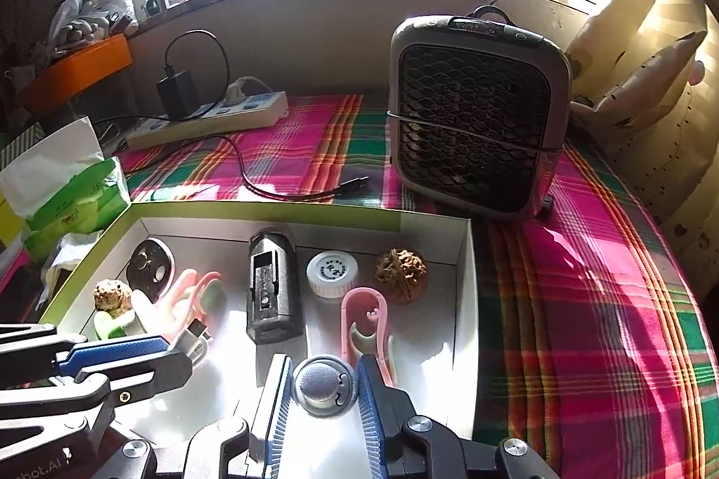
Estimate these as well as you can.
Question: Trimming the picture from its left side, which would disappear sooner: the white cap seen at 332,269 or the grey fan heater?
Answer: the white cap

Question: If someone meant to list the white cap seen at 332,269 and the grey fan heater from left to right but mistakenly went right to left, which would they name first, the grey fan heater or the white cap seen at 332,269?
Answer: the grey fan heater

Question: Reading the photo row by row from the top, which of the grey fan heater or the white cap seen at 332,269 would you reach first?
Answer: the grey fan heater

